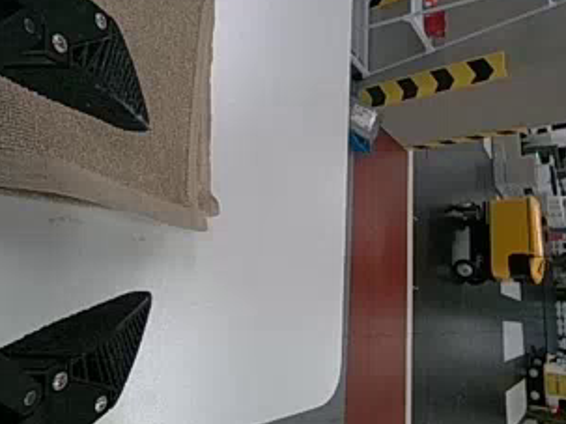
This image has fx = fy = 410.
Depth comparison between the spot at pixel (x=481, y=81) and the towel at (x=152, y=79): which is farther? the spot at pixel (x=481, y=81)
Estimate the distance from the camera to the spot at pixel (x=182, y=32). approx. 291 millimetres
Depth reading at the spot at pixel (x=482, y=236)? approx. 3821 millimetres
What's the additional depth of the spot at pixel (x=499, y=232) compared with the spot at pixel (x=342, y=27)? approx. 3090 millimetres
